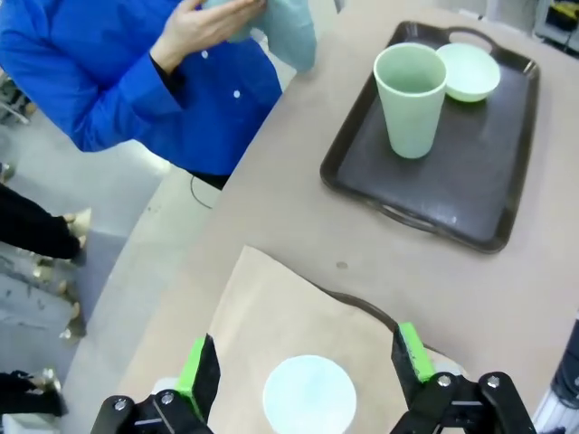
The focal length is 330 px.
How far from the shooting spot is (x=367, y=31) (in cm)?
57.8

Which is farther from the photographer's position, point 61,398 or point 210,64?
point 61,398

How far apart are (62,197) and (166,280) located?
1.290 meters

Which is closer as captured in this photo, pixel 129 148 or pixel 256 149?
pixel 256 149

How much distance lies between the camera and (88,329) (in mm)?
1657

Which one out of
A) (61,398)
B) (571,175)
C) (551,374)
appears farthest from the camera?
(61,398)

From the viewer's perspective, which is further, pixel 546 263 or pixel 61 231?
pixel 61 231

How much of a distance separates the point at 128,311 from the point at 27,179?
1958mm

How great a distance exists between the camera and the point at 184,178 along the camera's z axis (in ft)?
5.772

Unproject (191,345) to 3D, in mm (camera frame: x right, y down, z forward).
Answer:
(-154, 196, 478)

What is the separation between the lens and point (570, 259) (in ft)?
1.135

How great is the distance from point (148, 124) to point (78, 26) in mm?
202

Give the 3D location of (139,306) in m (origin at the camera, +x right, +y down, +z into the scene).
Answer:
(-0.797, 0.452, 1.596)

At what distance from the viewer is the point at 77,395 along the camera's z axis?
154.0 centimetres

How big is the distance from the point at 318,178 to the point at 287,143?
0.091 metres

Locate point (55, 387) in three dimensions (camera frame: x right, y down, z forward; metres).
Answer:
(-1.567, 1.115, 1.603)

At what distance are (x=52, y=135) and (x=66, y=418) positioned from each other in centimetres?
243.8

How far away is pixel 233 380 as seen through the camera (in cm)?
43.2

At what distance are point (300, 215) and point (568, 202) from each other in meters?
0.428

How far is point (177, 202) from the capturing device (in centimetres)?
172.2

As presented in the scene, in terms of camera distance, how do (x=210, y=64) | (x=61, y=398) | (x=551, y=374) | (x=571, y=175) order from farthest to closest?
1. (x=61, y=398)
2. (x=210, y=64)
3. (x=571, y=175)
4. (x=551, y=374)

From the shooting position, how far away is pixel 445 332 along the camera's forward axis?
38.0 cm

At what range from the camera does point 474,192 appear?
41.9cm
